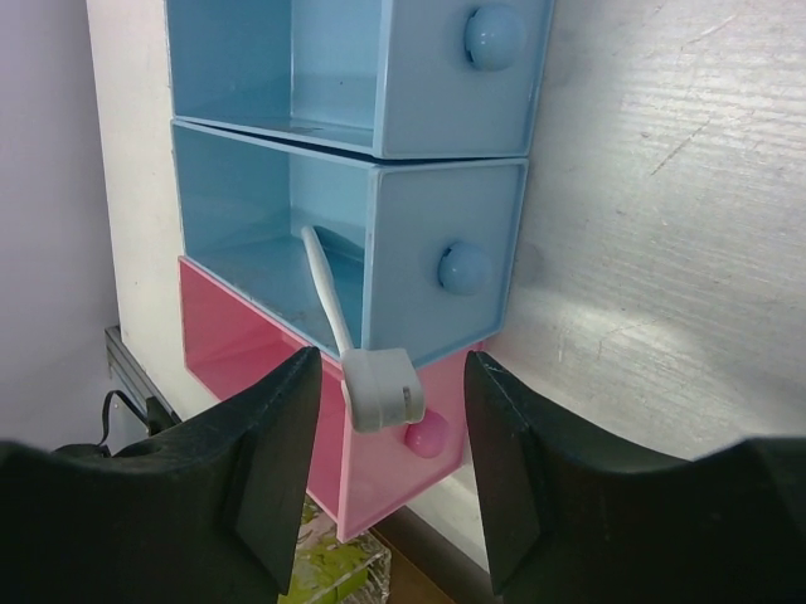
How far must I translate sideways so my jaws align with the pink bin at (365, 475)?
Left 1 cm
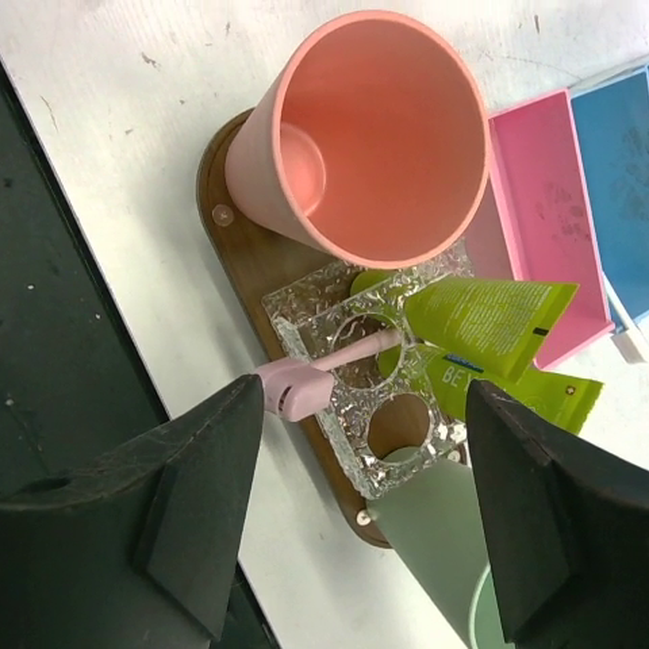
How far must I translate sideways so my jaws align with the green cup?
Right 3 cm
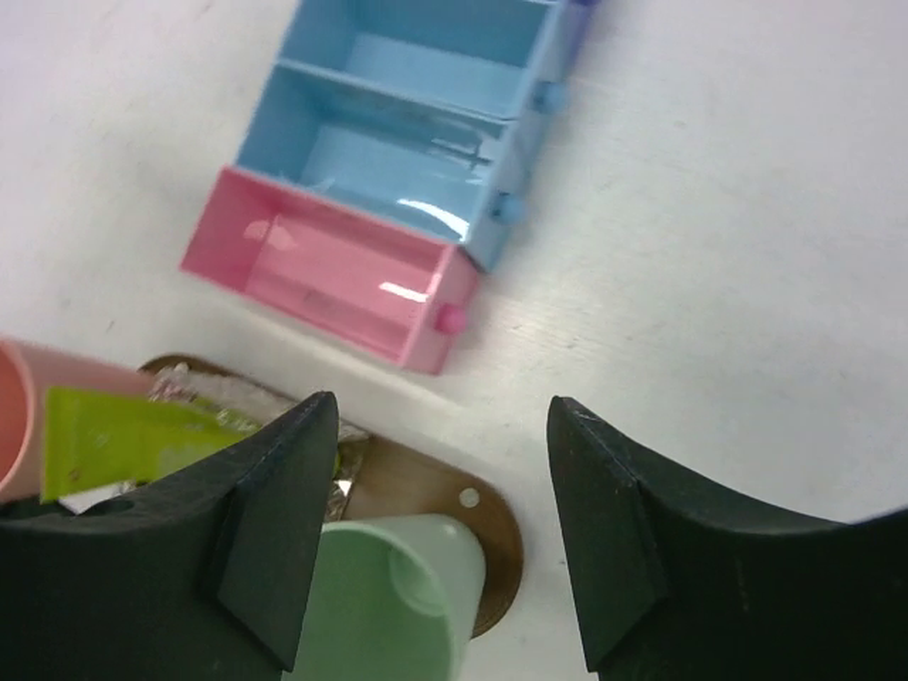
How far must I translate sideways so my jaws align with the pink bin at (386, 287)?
Left 4 cm
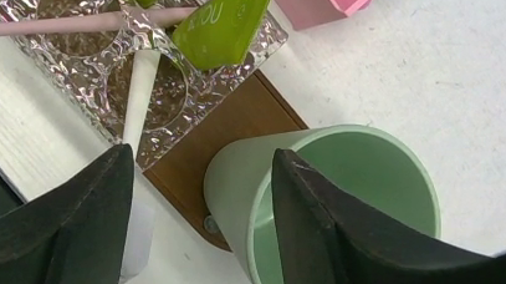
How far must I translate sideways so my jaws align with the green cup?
Right 7 cm
